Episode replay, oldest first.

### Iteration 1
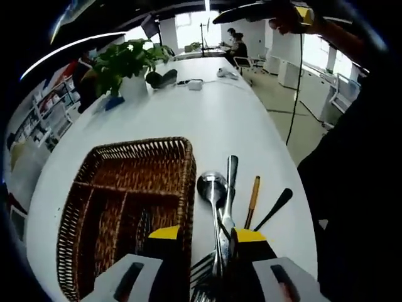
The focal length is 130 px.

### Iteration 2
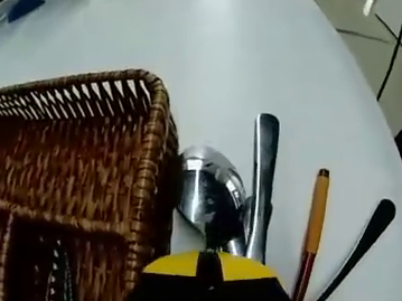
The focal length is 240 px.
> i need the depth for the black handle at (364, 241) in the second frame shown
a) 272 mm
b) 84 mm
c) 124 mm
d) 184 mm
c) 124 mm
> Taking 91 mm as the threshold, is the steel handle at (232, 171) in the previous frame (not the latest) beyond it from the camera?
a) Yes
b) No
a) Yes
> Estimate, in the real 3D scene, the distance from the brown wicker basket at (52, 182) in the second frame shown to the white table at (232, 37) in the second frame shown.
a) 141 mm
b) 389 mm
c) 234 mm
c) 234 mm
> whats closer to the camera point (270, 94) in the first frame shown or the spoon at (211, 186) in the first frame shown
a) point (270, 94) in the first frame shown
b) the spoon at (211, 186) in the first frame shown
b) the spoon at (211, 186) in the first frame shown
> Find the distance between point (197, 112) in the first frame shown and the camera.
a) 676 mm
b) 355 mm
b) 355 mm
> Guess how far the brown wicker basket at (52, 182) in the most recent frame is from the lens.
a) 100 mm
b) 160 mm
b) 160 mm
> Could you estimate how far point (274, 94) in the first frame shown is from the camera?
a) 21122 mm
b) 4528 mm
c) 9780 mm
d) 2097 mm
d) 2097 mm
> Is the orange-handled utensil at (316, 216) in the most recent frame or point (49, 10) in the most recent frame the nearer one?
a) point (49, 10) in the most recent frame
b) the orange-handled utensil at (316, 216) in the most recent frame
b) the orange-handled utensil at (316, 216) in the most recent frame
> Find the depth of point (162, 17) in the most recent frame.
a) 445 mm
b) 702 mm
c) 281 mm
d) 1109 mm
c) 281 mm
